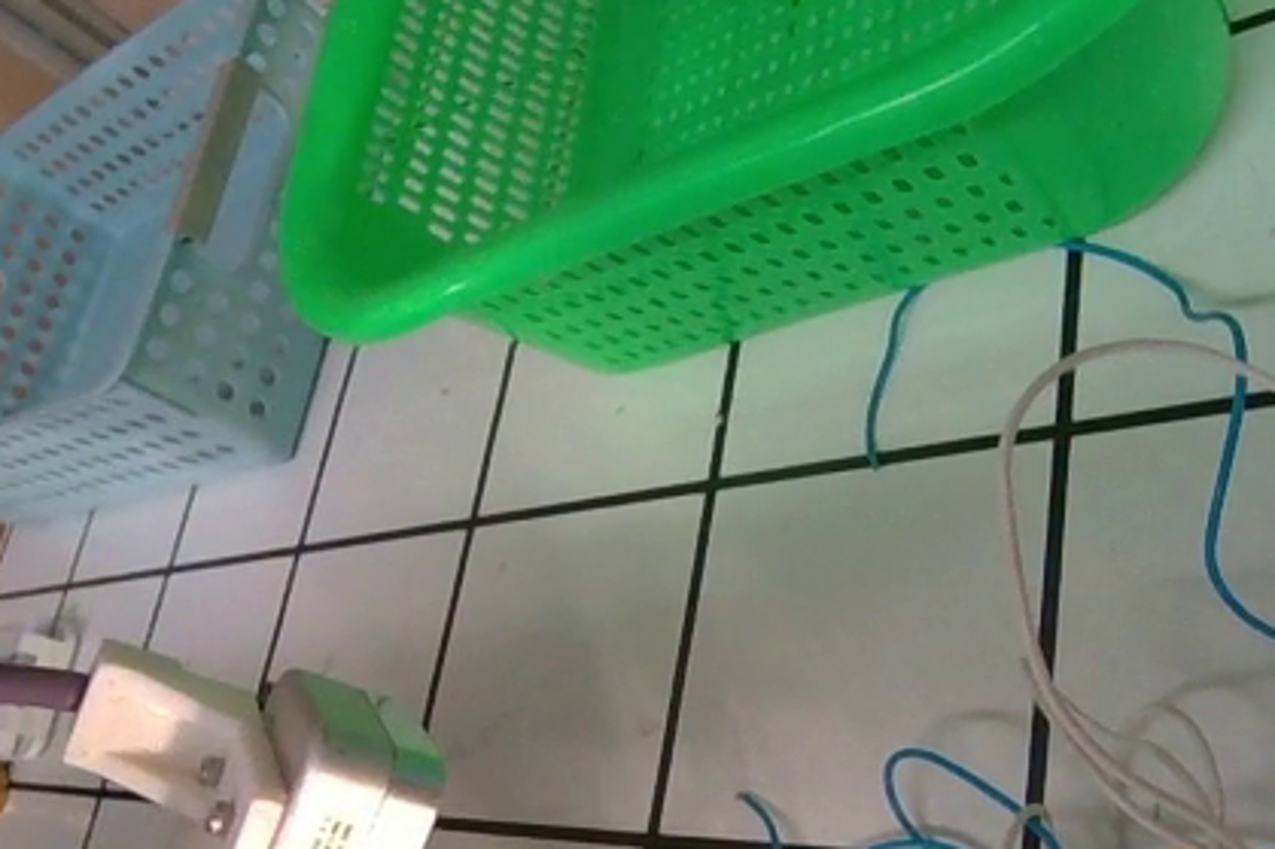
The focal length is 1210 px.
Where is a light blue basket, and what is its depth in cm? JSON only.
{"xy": [171, 372], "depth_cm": 44.5}
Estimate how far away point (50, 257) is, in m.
0.688
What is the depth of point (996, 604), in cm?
27.0
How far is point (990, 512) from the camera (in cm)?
27.8
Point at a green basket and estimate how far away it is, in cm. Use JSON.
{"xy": [646, 114], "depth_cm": 41.0}
